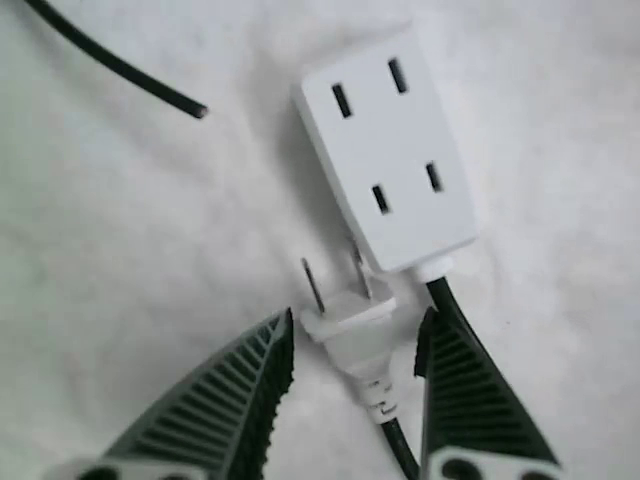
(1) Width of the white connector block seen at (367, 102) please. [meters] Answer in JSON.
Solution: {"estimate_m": 0.028}
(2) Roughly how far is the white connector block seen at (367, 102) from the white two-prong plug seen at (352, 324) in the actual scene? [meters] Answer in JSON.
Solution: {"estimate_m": 0.055}
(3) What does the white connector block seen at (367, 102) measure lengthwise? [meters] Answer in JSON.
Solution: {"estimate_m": 0.050}
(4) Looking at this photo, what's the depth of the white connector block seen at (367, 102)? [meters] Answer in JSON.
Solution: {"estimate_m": 0.096}
